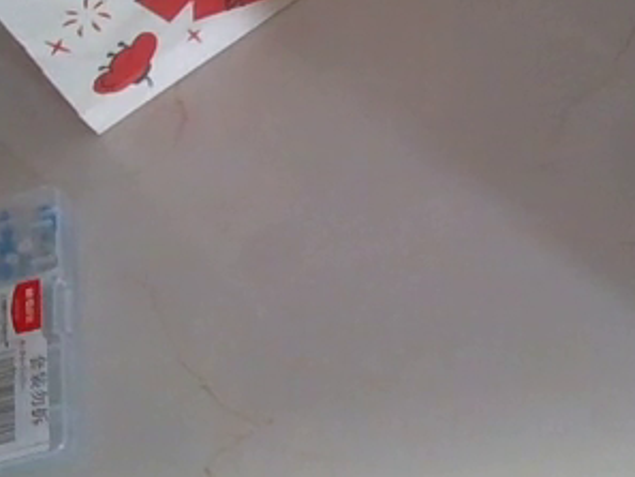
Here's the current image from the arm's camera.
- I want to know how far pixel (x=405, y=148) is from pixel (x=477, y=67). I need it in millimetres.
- 53 millimetres
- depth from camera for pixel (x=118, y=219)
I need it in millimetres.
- 396 millimetres
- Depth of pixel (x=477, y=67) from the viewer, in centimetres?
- 38.6 centimetres
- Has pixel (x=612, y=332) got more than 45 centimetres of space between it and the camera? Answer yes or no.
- No
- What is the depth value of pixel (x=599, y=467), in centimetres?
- 29.9 centimetres
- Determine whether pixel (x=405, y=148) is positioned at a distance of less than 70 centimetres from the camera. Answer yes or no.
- Yes
